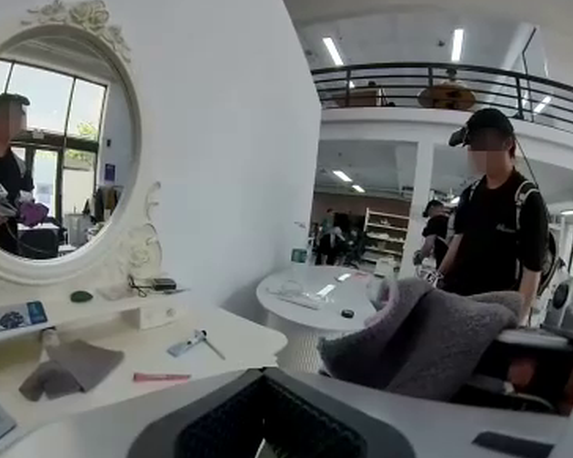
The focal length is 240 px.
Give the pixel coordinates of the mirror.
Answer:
[44, 164]

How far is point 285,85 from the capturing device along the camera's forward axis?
133.1 centimetres

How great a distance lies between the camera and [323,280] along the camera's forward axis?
51.74 inches

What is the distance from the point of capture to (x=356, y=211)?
5274 mm

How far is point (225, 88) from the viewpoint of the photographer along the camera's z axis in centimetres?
87.8

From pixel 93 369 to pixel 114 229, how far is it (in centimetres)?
36.0

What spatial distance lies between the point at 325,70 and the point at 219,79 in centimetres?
367.1

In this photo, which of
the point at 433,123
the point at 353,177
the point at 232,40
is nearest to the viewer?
the point at 232,40

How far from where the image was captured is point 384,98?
3604 mm

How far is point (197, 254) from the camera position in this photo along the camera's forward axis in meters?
0.843

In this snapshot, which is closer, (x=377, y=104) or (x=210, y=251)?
(x=210, y=251)

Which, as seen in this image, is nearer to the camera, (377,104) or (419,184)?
(419,184)

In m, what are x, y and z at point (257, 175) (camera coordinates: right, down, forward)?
(-0.140, -0.266, 1.157)

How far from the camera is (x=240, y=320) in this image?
698 millimetres

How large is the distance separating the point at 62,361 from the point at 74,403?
100 mm

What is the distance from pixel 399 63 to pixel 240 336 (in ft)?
14.059

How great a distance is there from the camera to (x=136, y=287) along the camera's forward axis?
1.891 ft

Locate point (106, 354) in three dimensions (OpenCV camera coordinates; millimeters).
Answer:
(-381, 263, 377)
